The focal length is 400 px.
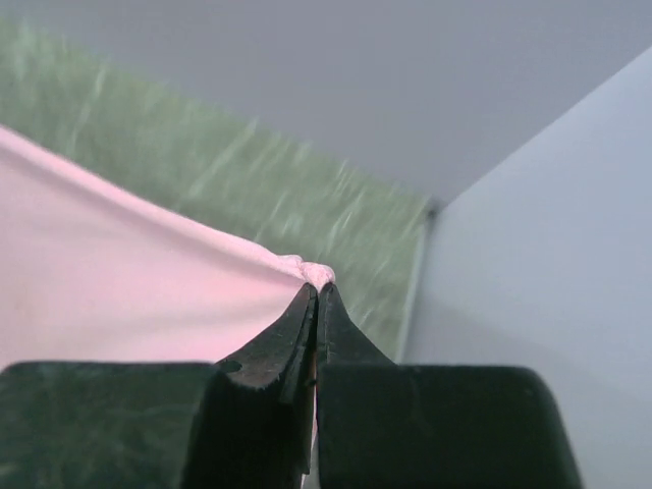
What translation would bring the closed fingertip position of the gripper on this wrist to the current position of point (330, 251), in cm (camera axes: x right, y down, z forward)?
(0.0, -0.5, 47.6)

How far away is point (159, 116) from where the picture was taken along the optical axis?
24.11 inches

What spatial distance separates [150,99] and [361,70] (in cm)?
33.5

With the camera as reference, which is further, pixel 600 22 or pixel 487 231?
pixel 487 231

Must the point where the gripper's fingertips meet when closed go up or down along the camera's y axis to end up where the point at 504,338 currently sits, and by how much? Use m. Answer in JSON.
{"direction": "down", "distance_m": 0.087}

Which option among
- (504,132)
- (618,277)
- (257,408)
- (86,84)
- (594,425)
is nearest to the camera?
(257,408)

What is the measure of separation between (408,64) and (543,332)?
344mm

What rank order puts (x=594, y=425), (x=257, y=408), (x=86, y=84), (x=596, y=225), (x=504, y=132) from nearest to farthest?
1. (x=257, y=408)
2. (x=594, y=425)
3. (x=596, y=225)
4. (x=504, y=132)
5. (x=86, y=84)

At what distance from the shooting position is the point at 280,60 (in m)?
0.539

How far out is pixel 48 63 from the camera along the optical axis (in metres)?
0.586

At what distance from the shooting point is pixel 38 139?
21.40 inches

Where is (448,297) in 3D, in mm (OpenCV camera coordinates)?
(167, 81, 583)

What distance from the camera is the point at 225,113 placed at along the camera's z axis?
653 mm

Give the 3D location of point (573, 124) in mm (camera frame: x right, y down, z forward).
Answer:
(279, -138, 464)

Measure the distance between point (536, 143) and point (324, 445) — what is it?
1.896 ft

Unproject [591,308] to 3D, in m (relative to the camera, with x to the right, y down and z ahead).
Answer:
(0.225, 0.057, 0.347)

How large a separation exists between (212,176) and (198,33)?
7.70 inches

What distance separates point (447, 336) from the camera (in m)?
0.546

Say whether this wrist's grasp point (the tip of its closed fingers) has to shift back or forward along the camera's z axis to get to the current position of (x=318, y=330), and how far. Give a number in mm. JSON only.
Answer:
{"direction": "back", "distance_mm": 50}

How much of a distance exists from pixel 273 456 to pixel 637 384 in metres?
0.330

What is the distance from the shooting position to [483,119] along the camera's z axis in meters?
0.534

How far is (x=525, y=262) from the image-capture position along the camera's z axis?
0.453 meters

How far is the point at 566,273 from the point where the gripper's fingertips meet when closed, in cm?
33.4

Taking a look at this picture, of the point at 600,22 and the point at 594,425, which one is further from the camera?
the point at 600,22

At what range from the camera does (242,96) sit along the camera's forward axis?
0.619 m

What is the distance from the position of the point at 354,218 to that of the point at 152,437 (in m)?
0.633
